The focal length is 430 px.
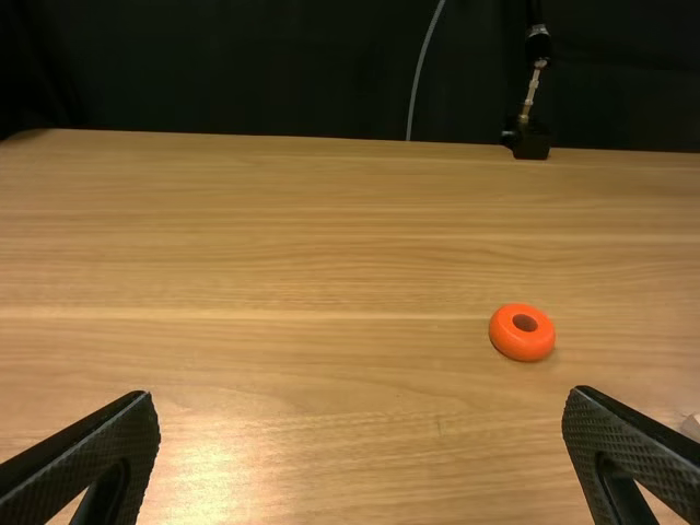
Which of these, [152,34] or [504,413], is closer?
[504,413]

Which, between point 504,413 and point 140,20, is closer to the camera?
point 504,413

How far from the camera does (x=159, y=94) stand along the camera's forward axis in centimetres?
62.6

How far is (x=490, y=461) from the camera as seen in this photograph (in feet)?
0.748

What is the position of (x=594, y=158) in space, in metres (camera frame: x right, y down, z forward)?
(0.334, -0.142, 0.589)

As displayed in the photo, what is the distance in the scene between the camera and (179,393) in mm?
251

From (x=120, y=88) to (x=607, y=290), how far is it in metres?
0.672

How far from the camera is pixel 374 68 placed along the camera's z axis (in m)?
0.630

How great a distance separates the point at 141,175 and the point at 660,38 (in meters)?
0.752

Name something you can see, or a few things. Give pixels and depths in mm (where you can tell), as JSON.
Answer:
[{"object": "black stand", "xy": [531, 139], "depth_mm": 558}, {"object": "orange ring", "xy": [521, 346]}, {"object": "table", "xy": [305, 263], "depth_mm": 360}, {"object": "thin cable", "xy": [418, 73]}]

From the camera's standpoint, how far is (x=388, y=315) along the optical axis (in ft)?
1.033

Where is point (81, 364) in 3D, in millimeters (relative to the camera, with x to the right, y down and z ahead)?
(-169, 65, 263)

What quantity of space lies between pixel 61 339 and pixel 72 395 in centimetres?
5.1

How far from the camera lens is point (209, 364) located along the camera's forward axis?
0.882 feet

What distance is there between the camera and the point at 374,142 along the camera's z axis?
0.586 meters

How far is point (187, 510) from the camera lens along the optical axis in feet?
0.653

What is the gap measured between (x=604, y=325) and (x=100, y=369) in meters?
0.350
